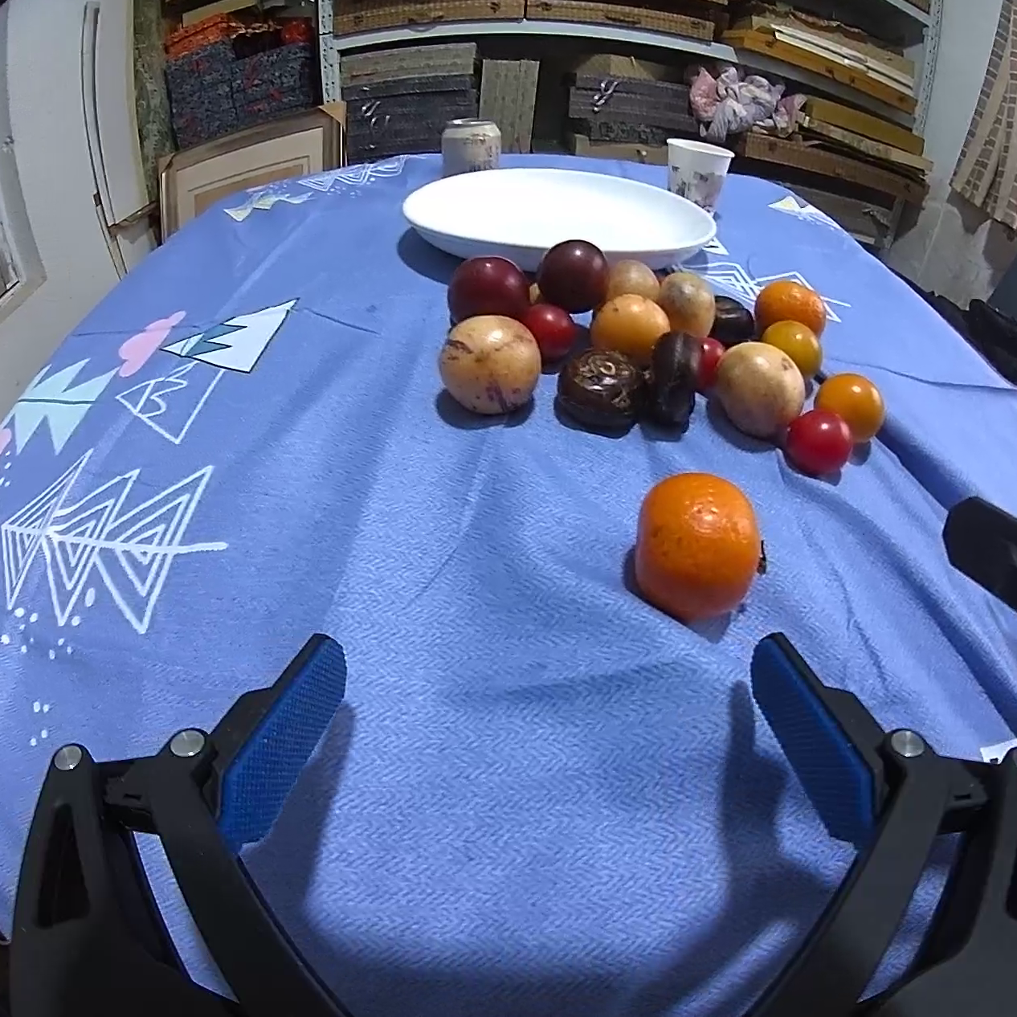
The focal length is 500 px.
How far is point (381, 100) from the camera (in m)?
1.018
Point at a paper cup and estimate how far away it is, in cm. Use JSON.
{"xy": [700, 169], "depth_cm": 40.7}
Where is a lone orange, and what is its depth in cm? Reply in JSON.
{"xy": [697, 545], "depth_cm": 13.4}
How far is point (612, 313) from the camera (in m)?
0.226
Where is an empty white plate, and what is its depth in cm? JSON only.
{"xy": [557, 214], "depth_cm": 40.9}
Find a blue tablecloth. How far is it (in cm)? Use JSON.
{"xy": [394, 552], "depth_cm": 17.0}
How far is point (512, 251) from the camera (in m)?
0.281
